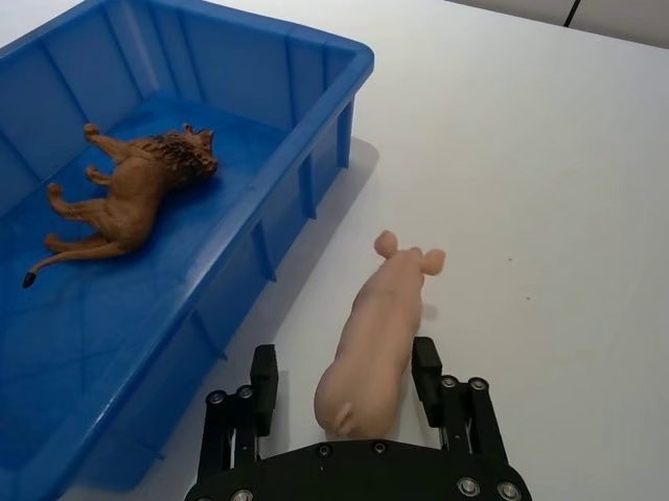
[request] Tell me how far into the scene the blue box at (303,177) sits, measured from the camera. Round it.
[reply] 0.21 metres
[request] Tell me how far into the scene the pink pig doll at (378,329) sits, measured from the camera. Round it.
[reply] 0.16 metres
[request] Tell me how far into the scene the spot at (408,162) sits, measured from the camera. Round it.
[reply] 0.28 metres
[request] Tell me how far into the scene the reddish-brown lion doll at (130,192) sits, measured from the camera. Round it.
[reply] 0.22 metres
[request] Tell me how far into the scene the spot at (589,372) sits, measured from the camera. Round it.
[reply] 0.20 metres
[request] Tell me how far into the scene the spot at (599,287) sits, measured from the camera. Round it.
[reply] 0.22 metres
